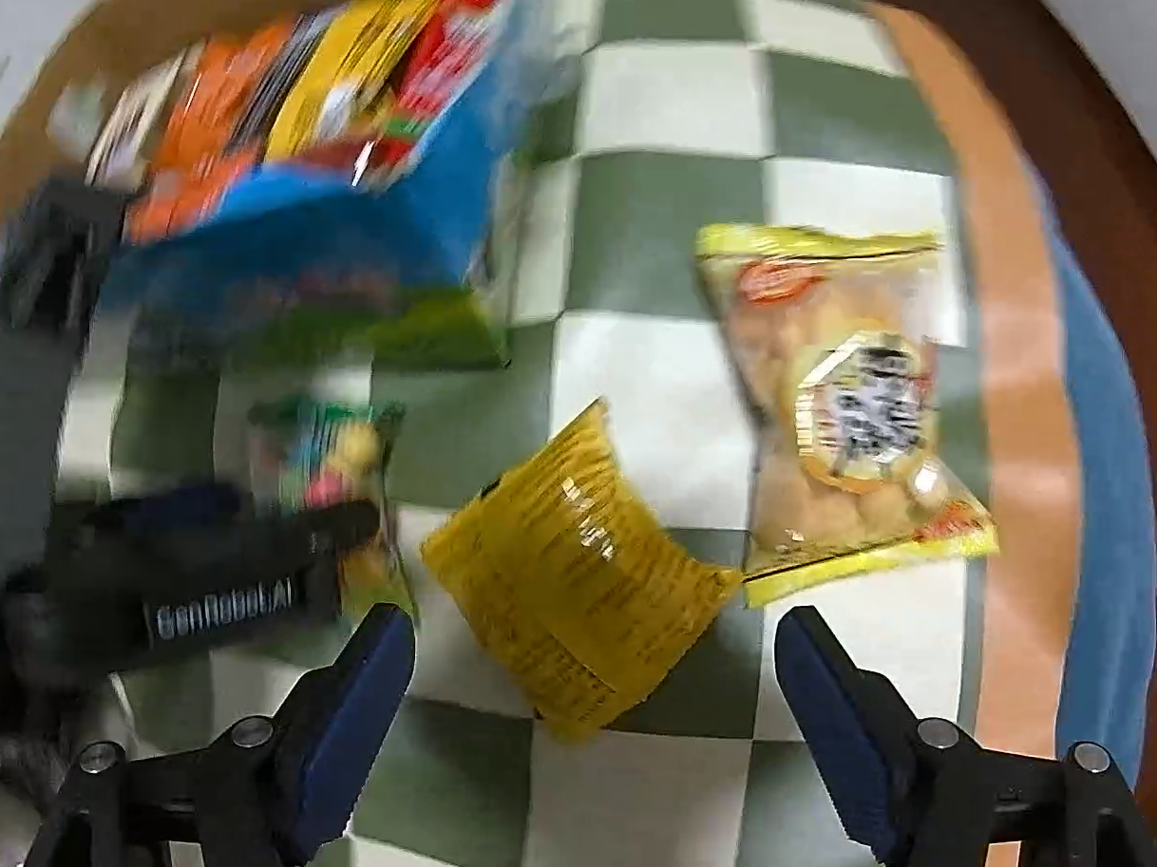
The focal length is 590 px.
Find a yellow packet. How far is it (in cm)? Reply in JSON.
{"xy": [561, 574], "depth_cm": 18.0}
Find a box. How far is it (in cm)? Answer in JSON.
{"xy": [425, 294], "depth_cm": 14.8}
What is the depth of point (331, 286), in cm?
14.0
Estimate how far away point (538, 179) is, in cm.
21.2
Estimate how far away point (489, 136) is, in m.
0.131
